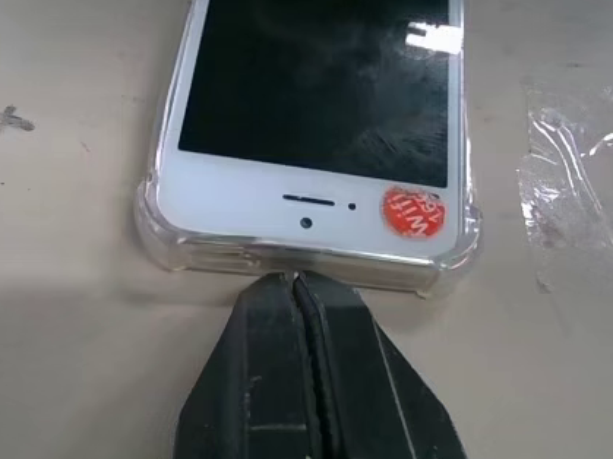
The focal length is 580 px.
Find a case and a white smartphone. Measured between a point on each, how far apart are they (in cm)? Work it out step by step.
Case: at (177, 249), depth ≈ 10.0 cm
White smartphone: at (315, 132), depth ≈ 10.9 cm
Offset in the image plane ≈ 3.4 cm
Depth offset = 10.9 − 10.0 = 0.9 cm
Distance = √(offset in the image plane² + depth offset²) = √(3.4² + 0.9²) = 3.5 cm
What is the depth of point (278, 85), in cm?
11.2
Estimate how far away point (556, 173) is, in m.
0.12
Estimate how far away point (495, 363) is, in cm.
10.4
